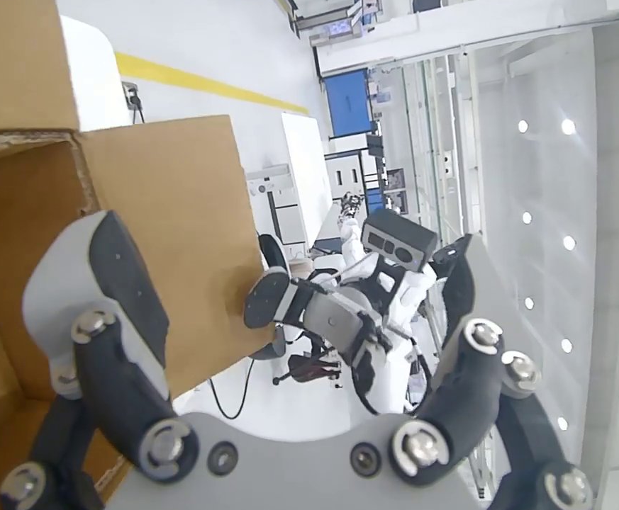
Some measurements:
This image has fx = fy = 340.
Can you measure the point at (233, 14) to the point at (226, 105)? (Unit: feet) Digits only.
3.3
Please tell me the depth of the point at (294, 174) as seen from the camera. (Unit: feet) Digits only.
4.8
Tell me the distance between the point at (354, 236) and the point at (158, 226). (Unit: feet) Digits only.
5.0
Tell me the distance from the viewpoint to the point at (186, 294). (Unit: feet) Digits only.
1.1
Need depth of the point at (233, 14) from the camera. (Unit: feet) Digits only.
8.7
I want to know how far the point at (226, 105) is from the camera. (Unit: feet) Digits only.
7.8
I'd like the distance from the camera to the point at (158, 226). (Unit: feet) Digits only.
1.0
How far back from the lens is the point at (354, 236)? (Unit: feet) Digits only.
5.8
